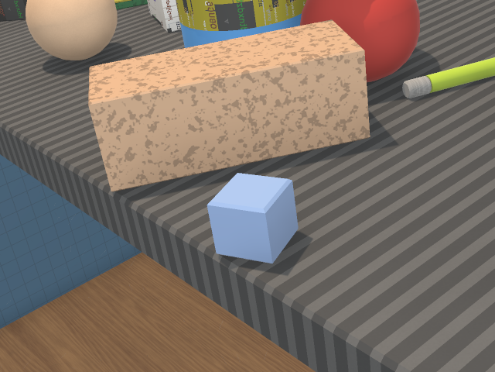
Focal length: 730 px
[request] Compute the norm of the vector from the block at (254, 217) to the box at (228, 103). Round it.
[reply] 9 cm
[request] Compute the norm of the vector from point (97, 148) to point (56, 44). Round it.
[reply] 15 cm
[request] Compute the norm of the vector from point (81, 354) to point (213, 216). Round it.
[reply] 111 cm
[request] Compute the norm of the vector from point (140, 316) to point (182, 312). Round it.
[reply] 8 cm
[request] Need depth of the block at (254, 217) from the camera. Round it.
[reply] 28 cm
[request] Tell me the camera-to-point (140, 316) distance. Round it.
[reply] 139 cm
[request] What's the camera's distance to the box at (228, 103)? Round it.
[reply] 35 cm
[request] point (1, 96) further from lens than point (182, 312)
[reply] no
